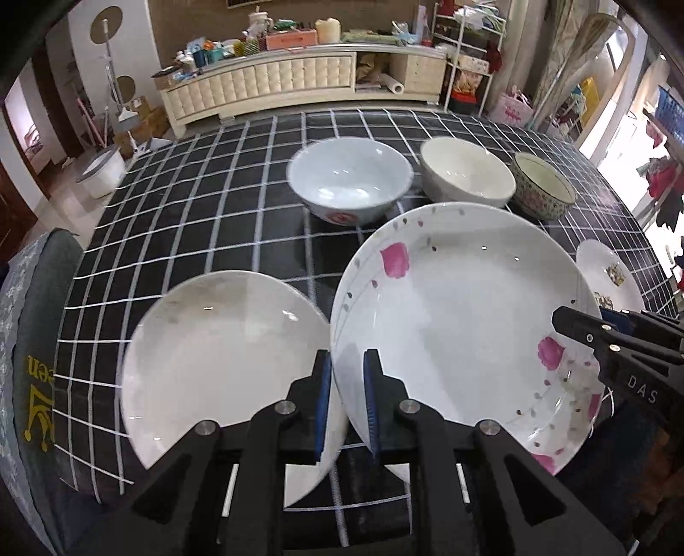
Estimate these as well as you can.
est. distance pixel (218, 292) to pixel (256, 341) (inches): 1.9
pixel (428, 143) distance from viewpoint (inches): 9.6
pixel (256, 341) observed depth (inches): 7.3
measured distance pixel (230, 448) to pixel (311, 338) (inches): 4.7
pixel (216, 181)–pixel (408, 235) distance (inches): 10.7
